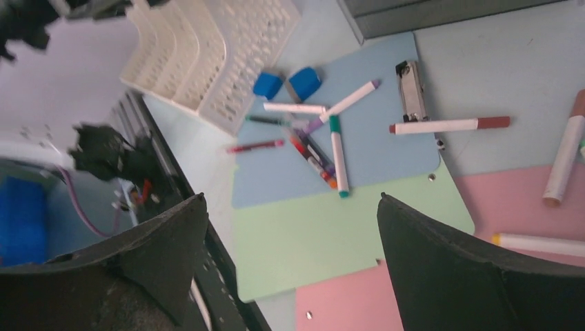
Suppose a camera move to centre the metal clip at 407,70 is too large. Which side of centre will the metal clip end up on, right or left? -> Left.
If a caption for this image read 'the blue block at 305,82 is on the right, the metal clip is on the left', would the caption contain an error? -> Yes.
